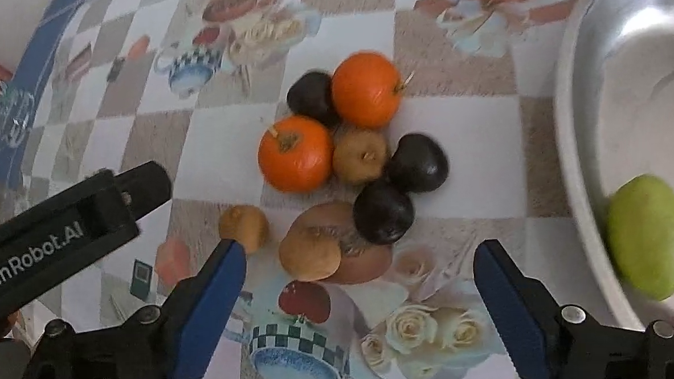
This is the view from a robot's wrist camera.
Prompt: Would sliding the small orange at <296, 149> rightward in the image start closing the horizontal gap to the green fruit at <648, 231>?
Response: Yes.

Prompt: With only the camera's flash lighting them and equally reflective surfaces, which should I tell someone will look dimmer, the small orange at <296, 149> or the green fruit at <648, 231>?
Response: The small orange.

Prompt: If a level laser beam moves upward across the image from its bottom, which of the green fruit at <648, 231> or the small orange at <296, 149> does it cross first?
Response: The green fruit.

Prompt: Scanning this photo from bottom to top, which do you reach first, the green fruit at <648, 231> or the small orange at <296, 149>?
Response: The green fruit.

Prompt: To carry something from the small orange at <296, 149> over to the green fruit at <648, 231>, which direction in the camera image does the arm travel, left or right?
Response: Right.

